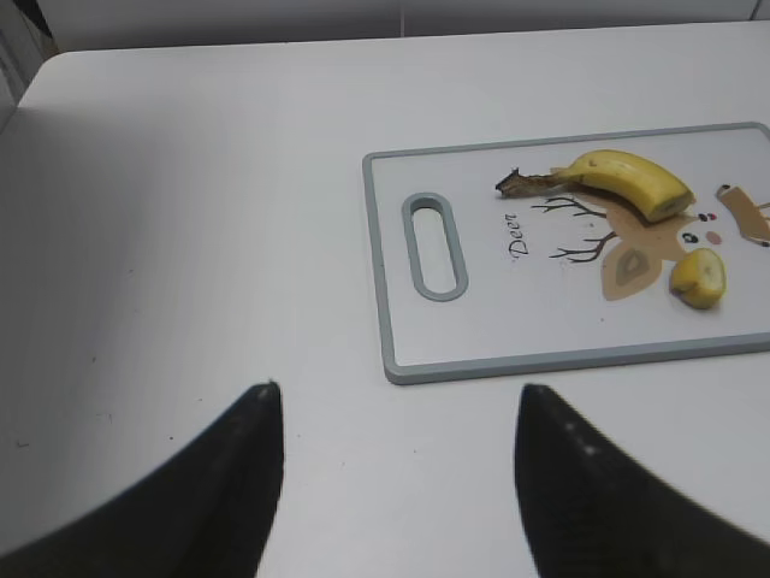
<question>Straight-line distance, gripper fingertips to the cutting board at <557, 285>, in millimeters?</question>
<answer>Estimated at 326 millimeters.</answer>
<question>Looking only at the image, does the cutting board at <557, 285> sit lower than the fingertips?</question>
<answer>No.</answer>
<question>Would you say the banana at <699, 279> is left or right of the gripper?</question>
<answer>The banana at <699, 279>? right.</answer>
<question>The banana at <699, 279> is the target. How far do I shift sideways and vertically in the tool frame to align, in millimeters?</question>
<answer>Aligning the claw with the banana at <699, 279> in the gripper frame takes 205 millimeters right and 73 millimeters down.</answer>
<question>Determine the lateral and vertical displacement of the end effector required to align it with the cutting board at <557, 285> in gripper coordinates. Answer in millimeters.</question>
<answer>Move the gripper 117 millimeters right and 86 millimeters down.</answer>
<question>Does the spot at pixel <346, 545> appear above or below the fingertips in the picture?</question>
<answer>In the picture, the spot at pixel <346, 545> is below the fingertips.</answer>
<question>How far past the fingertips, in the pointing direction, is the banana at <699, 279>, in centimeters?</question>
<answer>27 centimeters more.</answer>
